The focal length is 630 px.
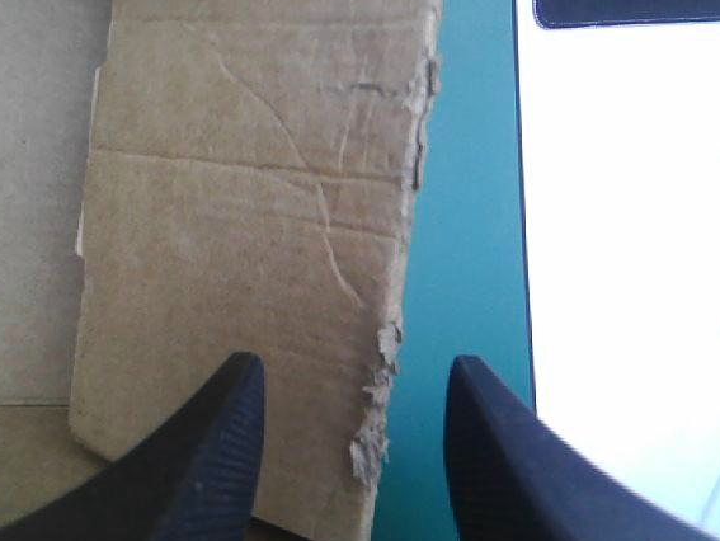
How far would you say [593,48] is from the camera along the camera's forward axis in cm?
25.9

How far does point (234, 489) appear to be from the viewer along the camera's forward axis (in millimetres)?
98

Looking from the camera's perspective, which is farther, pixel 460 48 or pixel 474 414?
pixel 460 48

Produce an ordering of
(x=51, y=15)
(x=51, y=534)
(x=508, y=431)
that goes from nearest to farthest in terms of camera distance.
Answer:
(x=51, y=534) → (x=508, y=431) → (x=51, y=15)

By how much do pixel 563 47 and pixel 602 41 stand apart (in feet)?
0.062

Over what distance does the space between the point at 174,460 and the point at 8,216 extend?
17.4 cm

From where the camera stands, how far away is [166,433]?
0.089m

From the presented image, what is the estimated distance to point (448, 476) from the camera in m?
0.120

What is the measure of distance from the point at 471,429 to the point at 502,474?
16 mm

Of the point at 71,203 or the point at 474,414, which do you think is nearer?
the point at 474,414

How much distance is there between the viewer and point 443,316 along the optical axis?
24.7cm

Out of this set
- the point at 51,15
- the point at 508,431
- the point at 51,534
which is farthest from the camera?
the point at 51,15

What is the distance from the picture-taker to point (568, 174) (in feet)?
0.861

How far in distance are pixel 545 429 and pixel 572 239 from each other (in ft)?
0.614

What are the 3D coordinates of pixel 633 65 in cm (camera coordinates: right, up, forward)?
(11.5, 8.7, 26.5)

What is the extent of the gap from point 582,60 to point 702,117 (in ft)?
0.212

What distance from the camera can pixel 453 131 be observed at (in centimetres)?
24.0

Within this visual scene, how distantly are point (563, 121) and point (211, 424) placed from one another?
21.5 cm

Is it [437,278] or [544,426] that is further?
[437,278]

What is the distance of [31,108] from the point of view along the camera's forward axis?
215 millimetres

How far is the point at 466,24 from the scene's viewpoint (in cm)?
23.6

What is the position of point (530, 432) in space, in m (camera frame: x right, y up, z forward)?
(0.024, -0.023, 0.092)

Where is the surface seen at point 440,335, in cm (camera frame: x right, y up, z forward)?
(3.1, -2.5, 24.7)
